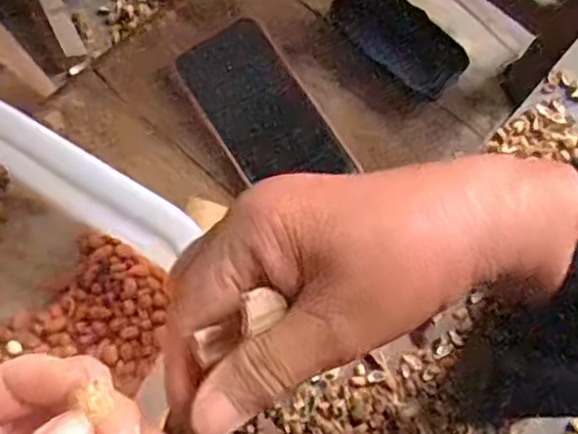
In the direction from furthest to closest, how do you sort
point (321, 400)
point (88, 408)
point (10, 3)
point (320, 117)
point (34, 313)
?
point (10, 3) > point (321, 400) > point (320, 117) > point (34, 313) > point (88, 408)

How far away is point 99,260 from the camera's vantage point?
448 mm

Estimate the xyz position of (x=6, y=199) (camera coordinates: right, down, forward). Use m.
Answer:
(-0.187, -0.012, 0.461)

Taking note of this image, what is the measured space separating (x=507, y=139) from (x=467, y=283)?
636 mm

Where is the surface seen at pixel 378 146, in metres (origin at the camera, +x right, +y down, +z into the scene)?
(0.068, -0.054, 0.514)

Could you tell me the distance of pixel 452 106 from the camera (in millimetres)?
519

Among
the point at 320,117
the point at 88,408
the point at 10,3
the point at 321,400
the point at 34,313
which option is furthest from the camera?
the point at 10,3

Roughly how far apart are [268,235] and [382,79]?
33.2 centimetres

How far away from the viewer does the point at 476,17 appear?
1.770 feet

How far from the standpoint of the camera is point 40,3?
0.87 m

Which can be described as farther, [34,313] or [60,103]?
[60,103]

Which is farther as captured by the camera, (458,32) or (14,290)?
(458,32)

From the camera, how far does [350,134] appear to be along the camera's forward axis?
1.686 ft

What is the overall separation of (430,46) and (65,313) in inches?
12.87

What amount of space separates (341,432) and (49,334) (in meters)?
0.40

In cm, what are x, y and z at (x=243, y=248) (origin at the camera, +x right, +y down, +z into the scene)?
(-1.5, 1.0, 22.7)

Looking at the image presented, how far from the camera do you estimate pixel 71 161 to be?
1.281 feet

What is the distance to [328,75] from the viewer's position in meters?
0.53

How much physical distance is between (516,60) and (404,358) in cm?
38.3

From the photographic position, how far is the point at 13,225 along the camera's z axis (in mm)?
463

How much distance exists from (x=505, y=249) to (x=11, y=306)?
0.35 m

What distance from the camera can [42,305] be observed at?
0.45 m

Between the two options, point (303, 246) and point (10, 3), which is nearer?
point (303, 246)
